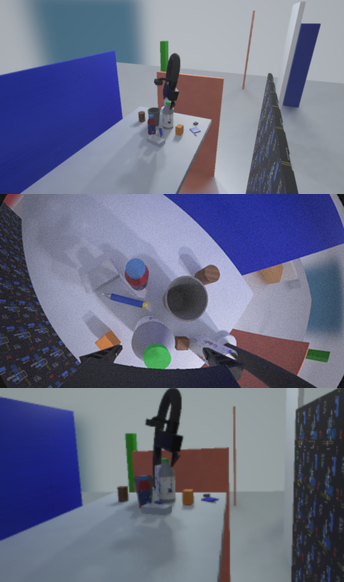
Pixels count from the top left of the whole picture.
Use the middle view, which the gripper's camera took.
Measured along the approach axis, the fingertips are short of the can seen at (205, 342) by 0.105 meters.
The sideways and vertical offset from the gripper's axis to the cup seen at (186, 298) is 0.046 meters right and 0.042 meters up.
In tool coordinates, the vertical delta from the gripper's pointing axis to the marker seen at (127, 300) is 0.042 meters up.
To line up with the marker seen at (127, 300), the gripper must shift left.
Only counting the approach direction, the bottle seen at (150, 336) is forward of the fingertip plane by 0.010 meters.
Along the camera's viewing axis, the cylinder seen at (208, 275) is 0.260 meters out.
Counting only the direction the gripper points, the marker seen at (127, 300) is ahead of the jaw tips by 0.127 meters.
